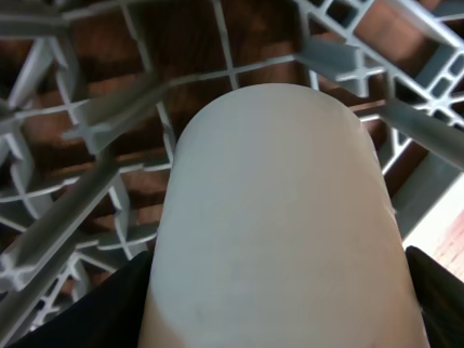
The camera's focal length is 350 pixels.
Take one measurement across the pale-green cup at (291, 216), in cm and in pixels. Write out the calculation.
Real size ≈ 5.7 cm
Edges: (162, 216), (394, 216)
Size in pixels = 394 - 162 = 232 px
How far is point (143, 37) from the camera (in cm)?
16.6
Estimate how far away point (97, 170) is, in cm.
16.3
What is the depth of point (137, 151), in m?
0.184
